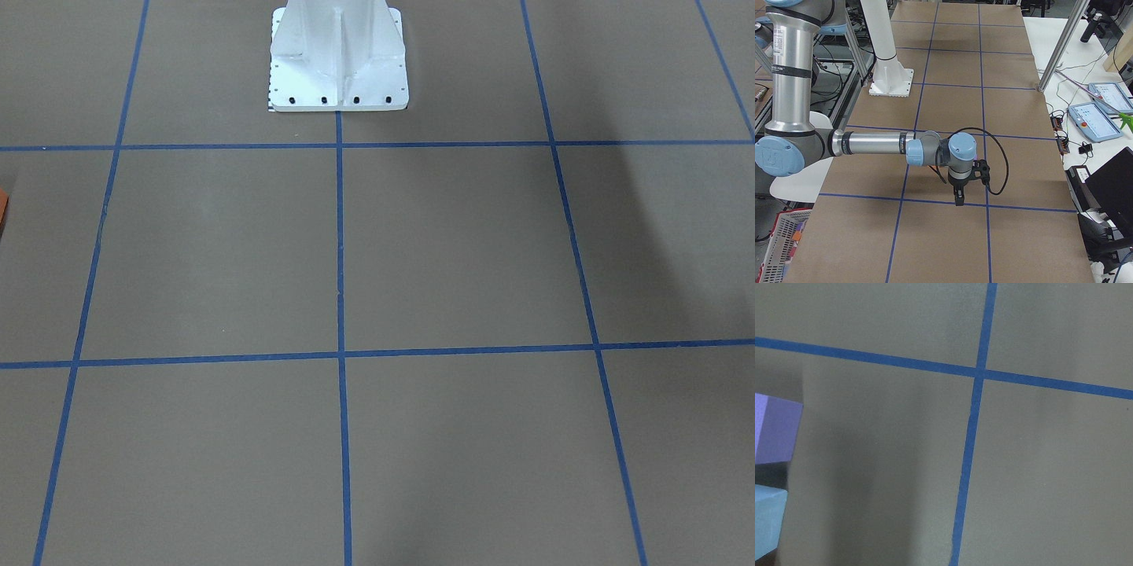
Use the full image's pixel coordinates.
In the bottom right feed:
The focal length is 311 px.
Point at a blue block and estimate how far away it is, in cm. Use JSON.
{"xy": [768, 519], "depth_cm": 29.9}
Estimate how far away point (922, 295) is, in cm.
32.6
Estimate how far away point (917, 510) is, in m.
0.33
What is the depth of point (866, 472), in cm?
32.7
